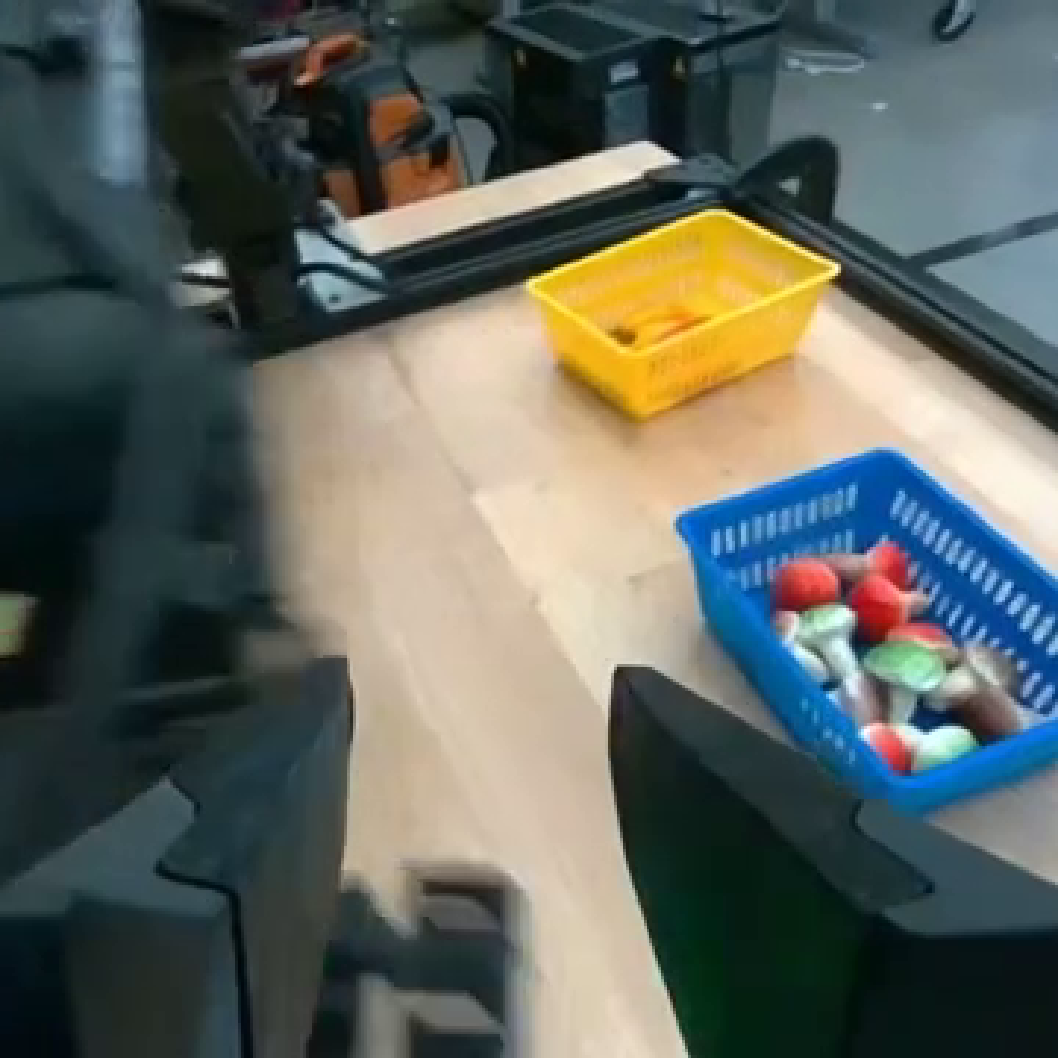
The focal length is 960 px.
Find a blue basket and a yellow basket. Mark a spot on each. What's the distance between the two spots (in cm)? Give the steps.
Blue basket: at (859, 501), depth ≈ 44.0 cm
Yellow basket: at (709, 263), depth ≈ 64.0 cm
Difference across the image ≈ 16.7 cm
Depth difference = 64.0 - 44.0 = 20.0 cm
Straight-line distance = sqrt(difference across the image^2 + depth difference^2) = sqrt(16.7^2 + 20.0^2) = 26.1 cm
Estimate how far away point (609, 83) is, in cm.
208.4
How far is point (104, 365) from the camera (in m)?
0.170
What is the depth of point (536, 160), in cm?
233.2
